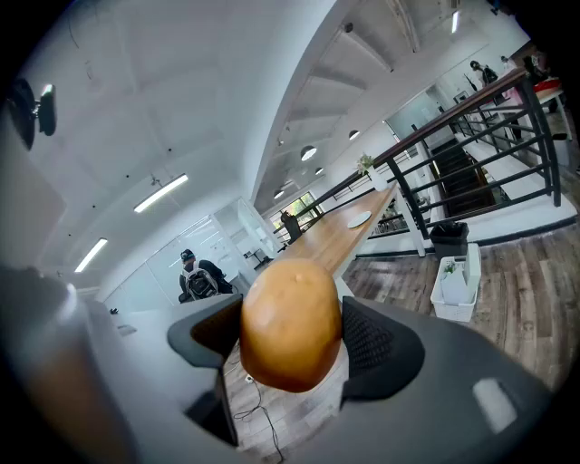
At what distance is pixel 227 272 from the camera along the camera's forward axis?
11.154 feet

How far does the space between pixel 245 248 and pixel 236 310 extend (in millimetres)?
4436

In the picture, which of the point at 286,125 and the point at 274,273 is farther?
the point at 286,125

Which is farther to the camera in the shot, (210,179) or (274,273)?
(210,179)

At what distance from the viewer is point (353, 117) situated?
14.358 ft

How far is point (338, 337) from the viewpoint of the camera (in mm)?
73

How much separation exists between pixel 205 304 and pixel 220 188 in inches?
179.75

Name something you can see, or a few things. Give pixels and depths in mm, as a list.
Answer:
- food (291,325): 66 mm

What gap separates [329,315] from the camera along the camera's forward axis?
0.07 meters

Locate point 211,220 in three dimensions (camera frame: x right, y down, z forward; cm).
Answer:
(-230.7, -29.5, 358.1)

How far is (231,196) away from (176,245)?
7.027 ft

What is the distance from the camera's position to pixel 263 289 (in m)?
0.08

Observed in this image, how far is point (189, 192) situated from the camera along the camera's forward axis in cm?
327.9

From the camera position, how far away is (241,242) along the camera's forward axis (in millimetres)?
4201

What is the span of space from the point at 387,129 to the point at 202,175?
6.49 m

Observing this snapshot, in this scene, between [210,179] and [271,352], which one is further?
[210,179]

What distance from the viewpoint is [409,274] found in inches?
39.04

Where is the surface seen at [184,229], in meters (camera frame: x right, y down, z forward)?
(-2.997, -0.033, 3.228)
